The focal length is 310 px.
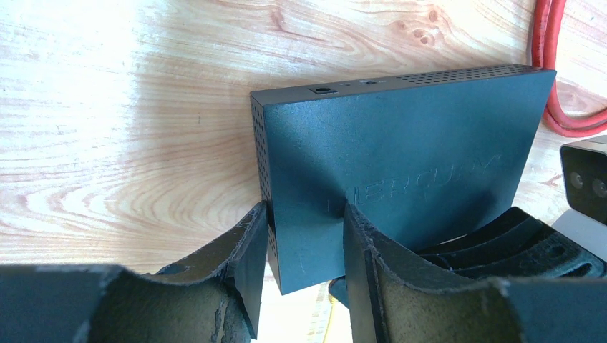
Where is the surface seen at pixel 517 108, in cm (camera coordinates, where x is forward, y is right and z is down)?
(16.3, 11.1, -3.5)

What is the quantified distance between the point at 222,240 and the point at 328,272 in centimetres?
8.3

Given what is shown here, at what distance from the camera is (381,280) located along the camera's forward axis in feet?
0.229

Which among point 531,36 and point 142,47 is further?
point 531,36

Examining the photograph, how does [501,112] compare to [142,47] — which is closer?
[142,47]

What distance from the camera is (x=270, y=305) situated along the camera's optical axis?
19.5 centimetres

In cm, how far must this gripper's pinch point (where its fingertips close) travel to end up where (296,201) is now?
1.5

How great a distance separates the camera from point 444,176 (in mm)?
165

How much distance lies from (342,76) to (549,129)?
0.582 feet

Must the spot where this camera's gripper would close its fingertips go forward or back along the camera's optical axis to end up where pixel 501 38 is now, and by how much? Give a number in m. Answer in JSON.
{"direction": "forward", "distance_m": 0.021}

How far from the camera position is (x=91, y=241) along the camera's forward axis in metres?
0.136

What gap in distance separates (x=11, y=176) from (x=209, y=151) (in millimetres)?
72

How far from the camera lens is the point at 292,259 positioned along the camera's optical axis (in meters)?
0.150

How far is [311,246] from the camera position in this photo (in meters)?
0.151

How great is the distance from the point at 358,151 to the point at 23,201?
0.136 m

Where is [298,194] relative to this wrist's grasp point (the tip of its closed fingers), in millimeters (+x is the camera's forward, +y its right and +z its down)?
(-14, -3, -9)

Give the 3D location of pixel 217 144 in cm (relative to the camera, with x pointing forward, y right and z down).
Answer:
(13.8, -4.1, -1.3)

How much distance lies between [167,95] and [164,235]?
0.067 metres

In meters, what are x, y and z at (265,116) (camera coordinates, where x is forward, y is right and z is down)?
(0.115, -0.016, -0.022)

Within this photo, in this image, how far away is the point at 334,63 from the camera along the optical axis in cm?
14.2

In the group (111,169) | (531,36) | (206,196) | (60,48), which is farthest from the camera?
(531,36)

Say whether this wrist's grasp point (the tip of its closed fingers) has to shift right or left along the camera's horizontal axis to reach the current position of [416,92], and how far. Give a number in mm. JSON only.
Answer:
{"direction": "right", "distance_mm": 48}

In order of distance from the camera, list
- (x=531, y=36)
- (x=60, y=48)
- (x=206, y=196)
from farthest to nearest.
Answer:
1. (x=531, y=36)
2. (x=206, y=196)
3. (x=60, y=48)

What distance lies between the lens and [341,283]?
0.578 feet

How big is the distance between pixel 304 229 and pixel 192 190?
0.055 metres

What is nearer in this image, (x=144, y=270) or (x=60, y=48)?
(x=60, y=48)

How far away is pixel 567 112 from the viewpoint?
0.727 ft
